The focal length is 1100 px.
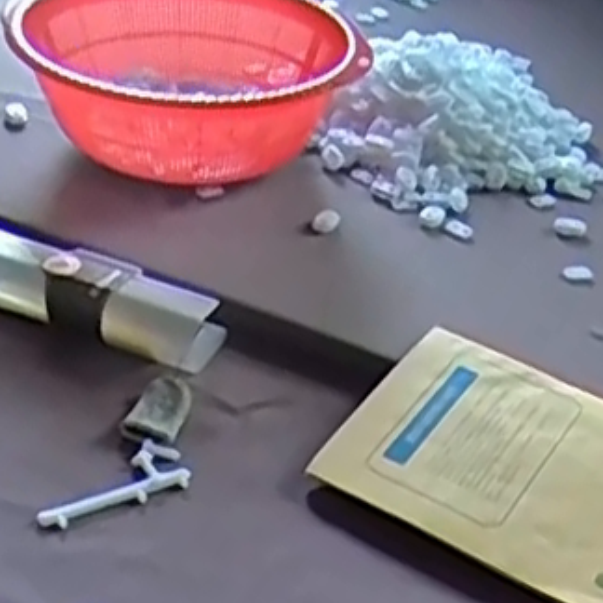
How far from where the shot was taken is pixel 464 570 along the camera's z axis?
51.9cm

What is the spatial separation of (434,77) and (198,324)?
1.163ft

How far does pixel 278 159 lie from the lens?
77.1cm

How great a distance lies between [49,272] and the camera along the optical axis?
2.150 feet

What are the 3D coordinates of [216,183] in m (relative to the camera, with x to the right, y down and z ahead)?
(-0.059, -0.082, 0.784)

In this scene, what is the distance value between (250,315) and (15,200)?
8.39 inches

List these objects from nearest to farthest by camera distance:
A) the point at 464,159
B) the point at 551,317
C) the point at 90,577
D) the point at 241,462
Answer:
the point at 90,577, the point at 241,462, the point at 551,317, the point at 464,159

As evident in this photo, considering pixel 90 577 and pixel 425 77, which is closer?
pixel 90 577

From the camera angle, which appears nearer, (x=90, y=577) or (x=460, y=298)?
(x=90, y=577)

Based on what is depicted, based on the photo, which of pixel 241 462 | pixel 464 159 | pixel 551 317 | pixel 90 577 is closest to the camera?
pixel 90 577

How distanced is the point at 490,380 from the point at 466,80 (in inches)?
14.13

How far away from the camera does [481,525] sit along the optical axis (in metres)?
0.533

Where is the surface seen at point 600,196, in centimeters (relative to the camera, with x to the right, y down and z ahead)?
(22.9, -8.1, 84.0)

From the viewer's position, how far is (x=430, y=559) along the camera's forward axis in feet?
1.723

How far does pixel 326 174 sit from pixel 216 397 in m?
0.259

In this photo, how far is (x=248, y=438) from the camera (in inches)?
23.50

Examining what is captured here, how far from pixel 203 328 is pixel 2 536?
6.87 inches

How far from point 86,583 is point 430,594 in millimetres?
160

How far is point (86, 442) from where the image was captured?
0.583 metres

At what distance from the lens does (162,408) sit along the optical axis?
0.603m

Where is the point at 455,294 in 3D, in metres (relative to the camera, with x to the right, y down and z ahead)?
(0.106, -0.005, 0.757)

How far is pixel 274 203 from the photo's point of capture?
80.3cm

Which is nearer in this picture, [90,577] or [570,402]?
[90,577]
